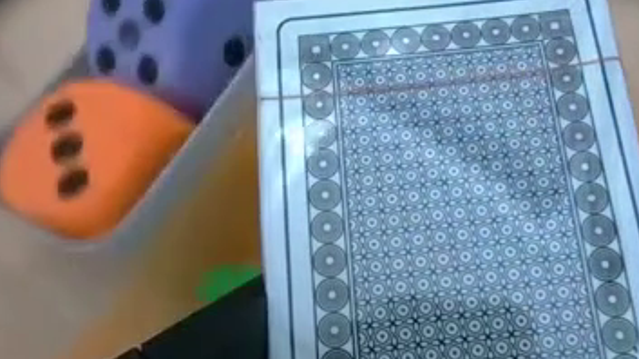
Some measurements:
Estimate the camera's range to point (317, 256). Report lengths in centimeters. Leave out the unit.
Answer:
9.8
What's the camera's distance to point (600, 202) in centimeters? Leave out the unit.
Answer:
9.2
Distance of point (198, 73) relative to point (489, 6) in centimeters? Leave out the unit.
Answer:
24.3
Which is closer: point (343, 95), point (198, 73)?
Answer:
point (343, 95)
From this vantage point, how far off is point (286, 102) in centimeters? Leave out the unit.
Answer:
10.8
